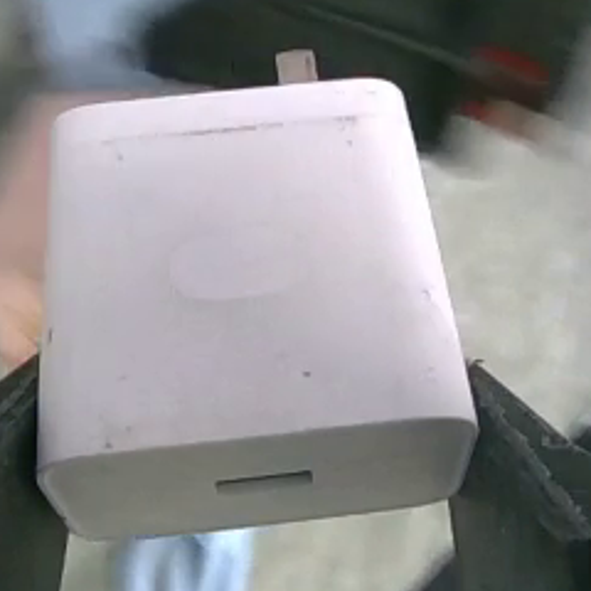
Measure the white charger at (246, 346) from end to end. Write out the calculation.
Actual span ≈ 5.8 cm
Endpoints: (219, 93), (266, 524)
Span in the image = √((266 − 219)² + (524 − 93)²) = 434 px
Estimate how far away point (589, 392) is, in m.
0.570
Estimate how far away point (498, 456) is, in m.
0.108
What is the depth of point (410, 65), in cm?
21.4
